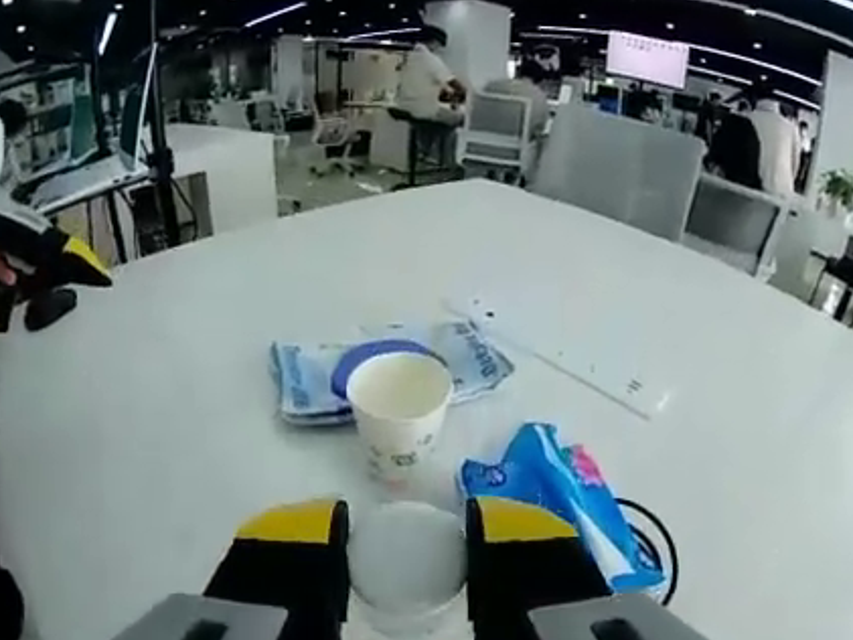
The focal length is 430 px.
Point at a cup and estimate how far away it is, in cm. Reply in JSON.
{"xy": [400, 391], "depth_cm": 31.6}
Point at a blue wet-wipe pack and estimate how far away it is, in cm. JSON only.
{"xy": [550, 474], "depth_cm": 24.3}
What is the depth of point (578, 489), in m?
0.231
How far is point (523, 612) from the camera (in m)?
0.062
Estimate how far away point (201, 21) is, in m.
4.518
